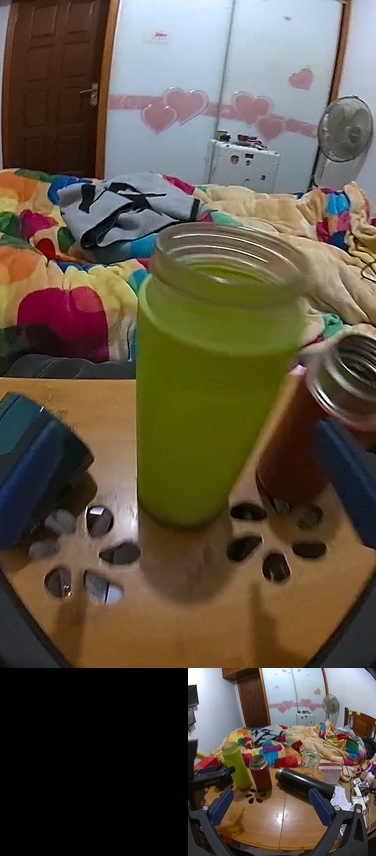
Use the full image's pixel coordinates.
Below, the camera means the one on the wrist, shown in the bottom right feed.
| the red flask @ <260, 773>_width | 0.058 m |
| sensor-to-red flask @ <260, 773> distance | 0.269 m |
